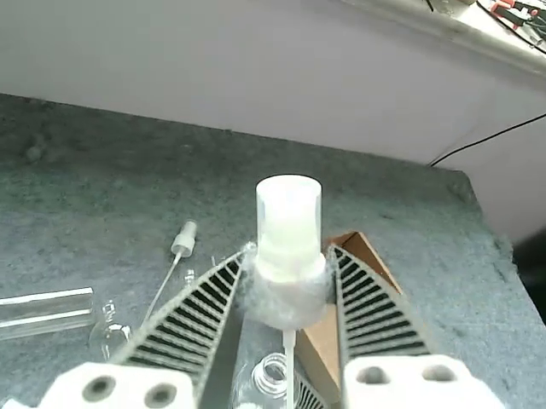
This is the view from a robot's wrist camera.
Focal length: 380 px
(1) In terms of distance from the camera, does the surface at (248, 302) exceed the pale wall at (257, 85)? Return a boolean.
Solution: false
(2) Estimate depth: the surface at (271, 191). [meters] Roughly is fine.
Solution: The depth is 0.11m.
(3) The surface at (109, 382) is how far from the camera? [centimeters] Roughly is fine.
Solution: 8cm.
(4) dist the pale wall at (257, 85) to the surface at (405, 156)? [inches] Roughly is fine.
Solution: The distance is about 14in.
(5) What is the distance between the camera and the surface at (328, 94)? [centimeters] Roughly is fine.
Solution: Somewhere near 56cm.
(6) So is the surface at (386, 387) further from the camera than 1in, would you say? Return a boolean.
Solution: true
